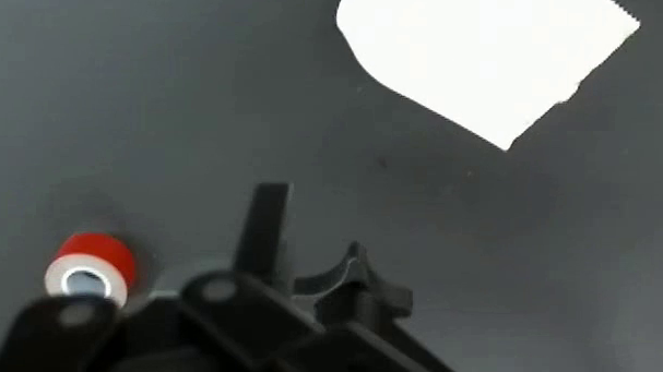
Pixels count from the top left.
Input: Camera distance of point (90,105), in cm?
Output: 48.3 centimeters
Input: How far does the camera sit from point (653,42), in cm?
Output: 43.9 centimeters
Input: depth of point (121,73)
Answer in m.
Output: 0.471 meters
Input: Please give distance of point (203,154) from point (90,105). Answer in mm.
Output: 73 millimeters
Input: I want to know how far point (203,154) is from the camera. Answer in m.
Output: 0.496 meters
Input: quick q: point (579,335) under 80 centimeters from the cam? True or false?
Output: True
